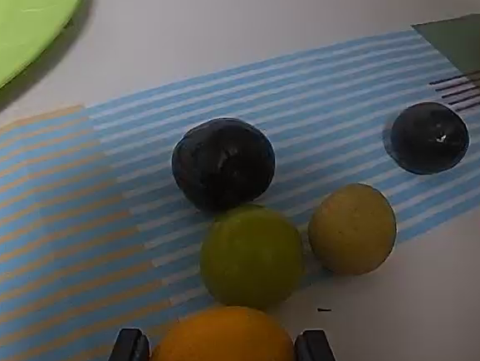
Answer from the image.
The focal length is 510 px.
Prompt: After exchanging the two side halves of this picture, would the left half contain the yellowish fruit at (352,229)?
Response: yes

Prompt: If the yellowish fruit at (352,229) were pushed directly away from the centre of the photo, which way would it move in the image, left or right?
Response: right

